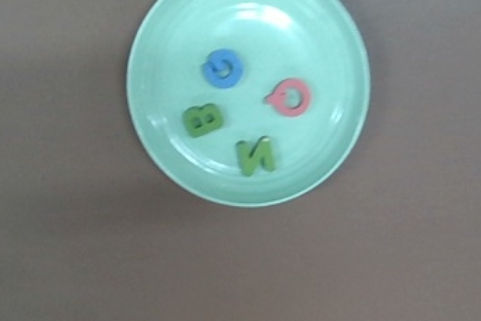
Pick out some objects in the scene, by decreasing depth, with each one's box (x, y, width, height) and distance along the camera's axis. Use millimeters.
1. green letter: [236, 136, 39, 41], 481 mm
2. green letter: [183, 104, 41, 33], 471 mm

